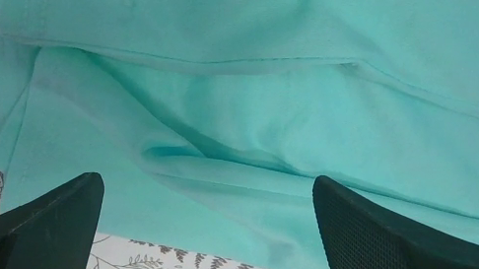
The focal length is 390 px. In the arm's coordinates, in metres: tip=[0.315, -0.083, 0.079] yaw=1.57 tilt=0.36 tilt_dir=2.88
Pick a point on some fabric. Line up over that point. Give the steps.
Fabric: at (228, 48)
Where the gripper would land: (194, 109)
Offset right in the picture ≈ 0.016 m
Offset up in the picture ≈ 0.035 m
Picture right, in the arm's axes = (cos(yaw), sin(yaw)) = (cos(1.57), sin(1.57)) = (0.001, 1.000)
Picture up, in the arm's axes = (-sin(yaw), cos(yaw)) = (-1.000, 0.001)
Move = offset right · picture right + offset up · picture up = 0.016 · (0.001, 1.000) + 0.035 · (-1.000, 0.001) = (-0.035, 0.016) m
Goal = tip + move = (0.315, -0.083) + (-0.035, 0.016) = (0.280, -0.067) m
Length of the move = √((-0.035)² + 0.016²) = 0.038 m
Lined up already (within 0.02 m)? 0.038 ≥ 0.02, so no
